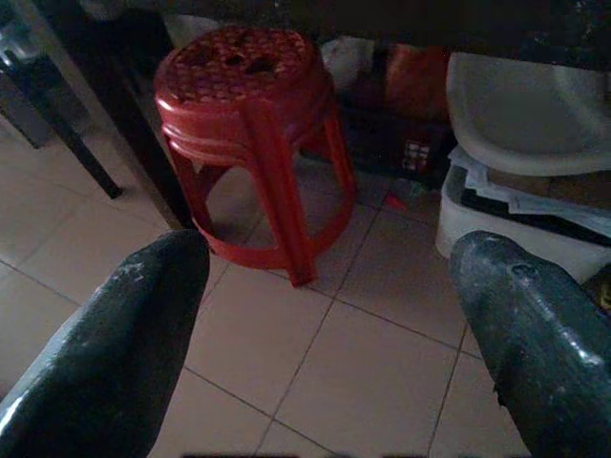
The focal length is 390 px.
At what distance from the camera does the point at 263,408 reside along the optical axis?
0.757 meters

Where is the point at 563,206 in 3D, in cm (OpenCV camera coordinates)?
(41.8, -3.2, 61.7)

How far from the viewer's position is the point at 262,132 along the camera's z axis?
0.583m

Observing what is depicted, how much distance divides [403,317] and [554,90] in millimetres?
524

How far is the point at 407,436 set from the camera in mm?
693

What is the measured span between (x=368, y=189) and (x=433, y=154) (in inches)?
7.27

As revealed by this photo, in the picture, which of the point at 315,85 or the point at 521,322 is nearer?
the point at 521,322

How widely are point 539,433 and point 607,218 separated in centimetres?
68.3

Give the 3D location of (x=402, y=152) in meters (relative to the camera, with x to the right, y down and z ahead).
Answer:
(0.241, -0.184, 0.956)

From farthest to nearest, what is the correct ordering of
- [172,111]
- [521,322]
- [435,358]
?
[435,358] > [172,111] > [521,322]

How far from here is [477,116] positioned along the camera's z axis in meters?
0.702

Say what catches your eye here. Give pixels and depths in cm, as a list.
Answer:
- red stool [251,125]: 57.4 cm

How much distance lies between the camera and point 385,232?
92.9 cm

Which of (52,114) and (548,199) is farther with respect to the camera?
(52,114)

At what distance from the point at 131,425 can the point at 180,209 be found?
35.61 inches

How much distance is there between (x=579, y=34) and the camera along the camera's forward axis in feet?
0.857

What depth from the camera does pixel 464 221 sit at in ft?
2.392

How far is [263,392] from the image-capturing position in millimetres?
774
